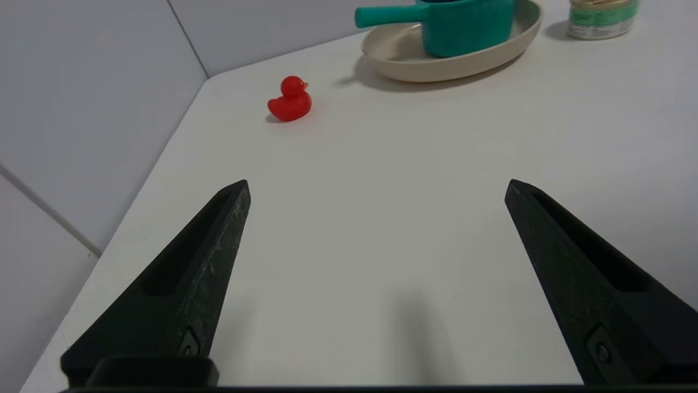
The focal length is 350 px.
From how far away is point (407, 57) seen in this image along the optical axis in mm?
462

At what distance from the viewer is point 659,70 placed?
1.024 feet

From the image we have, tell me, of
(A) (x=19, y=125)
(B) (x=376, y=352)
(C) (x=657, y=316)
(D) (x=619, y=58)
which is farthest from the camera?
(D) (x=619, y=58)

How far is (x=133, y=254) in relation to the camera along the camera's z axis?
31.0 cm

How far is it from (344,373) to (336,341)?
0.061ft

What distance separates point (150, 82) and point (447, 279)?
445 mm

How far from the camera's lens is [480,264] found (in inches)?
8.56

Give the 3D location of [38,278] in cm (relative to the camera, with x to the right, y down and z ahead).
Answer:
(-23.5, 6.5, 26.7)

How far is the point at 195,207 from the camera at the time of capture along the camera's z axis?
340 mm

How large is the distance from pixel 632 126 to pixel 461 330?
8.65 inches

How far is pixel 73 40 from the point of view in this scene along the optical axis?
0.350 meters

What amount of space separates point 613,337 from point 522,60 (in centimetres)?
37.9

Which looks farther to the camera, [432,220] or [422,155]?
[422,155]

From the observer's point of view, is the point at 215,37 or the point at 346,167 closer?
the point at 346,167

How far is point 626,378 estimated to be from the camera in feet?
0.227

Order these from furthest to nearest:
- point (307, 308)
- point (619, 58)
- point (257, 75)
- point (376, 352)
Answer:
point (257, 75) → point (619, 58) → point (307, 308) → point (376, 352)

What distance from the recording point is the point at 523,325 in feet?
0.606

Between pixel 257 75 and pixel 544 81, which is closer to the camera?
pixel 544 81

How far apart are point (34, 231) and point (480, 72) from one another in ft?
1.402

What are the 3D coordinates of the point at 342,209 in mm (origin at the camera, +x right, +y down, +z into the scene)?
(-2, 12, 285)

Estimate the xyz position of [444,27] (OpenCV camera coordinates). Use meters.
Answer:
(0.110, -0.185, 0.390)

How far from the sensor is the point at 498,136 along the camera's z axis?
30.1 centimetres

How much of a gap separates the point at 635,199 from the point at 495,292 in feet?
0.377
